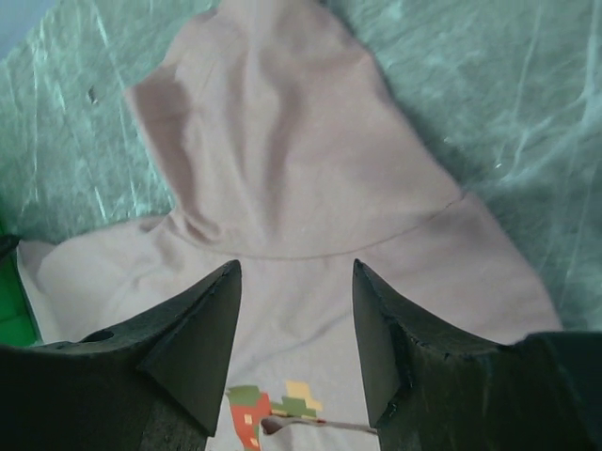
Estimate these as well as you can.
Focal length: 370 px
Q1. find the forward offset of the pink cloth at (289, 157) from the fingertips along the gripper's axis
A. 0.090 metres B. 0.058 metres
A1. A

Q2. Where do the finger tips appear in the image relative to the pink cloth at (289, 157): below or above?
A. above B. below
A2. B

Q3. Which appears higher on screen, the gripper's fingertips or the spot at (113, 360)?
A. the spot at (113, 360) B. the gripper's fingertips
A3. B

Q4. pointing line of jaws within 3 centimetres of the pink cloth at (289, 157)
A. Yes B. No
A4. A

